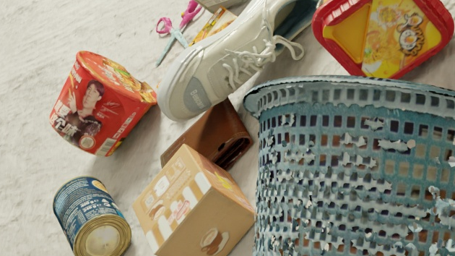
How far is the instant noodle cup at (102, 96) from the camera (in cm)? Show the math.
Endpoints: (75, 59), (156, 103)
Physical size ≈ 13.5 cm
Size in pixels = √((156 − 75)² + (103 − 59)²) = 92 px
Focal length ≈ 660 px
Depth = focal length × physical size ÷ size in pixels = 660 × 13.5 ÷ 92 = 96.8 cm
